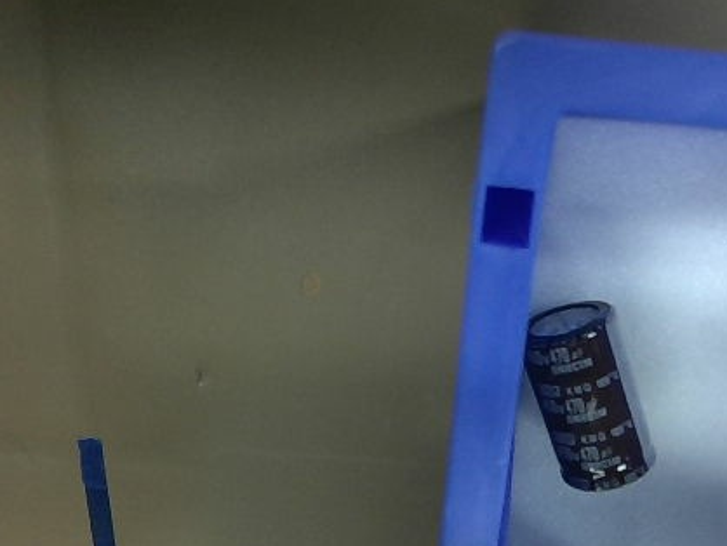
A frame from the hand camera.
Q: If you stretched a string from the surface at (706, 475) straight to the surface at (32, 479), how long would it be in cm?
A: 26.5 centimetres
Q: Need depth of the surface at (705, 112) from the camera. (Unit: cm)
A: 12.6 centimetres
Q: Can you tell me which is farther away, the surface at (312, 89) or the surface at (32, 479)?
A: the surface at (32, 479)
